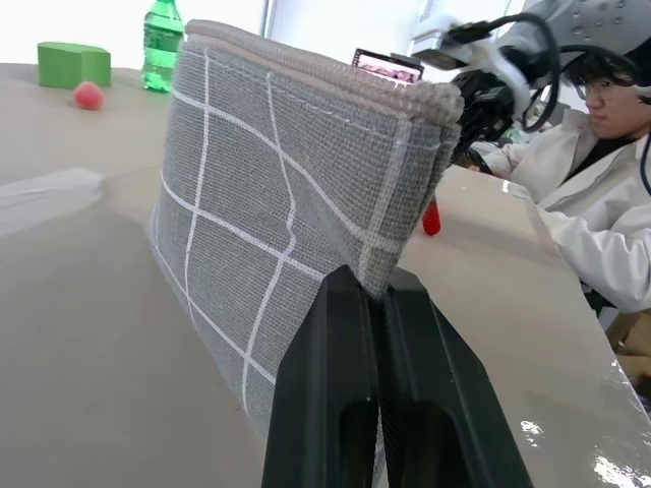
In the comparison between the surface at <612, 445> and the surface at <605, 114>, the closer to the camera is the surface at <612, 445>.
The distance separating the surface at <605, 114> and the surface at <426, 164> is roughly 1057 millimeters.
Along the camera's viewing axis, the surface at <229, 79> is 137 millimeters out.
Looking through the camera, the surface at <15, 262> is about 211 millimeters away.
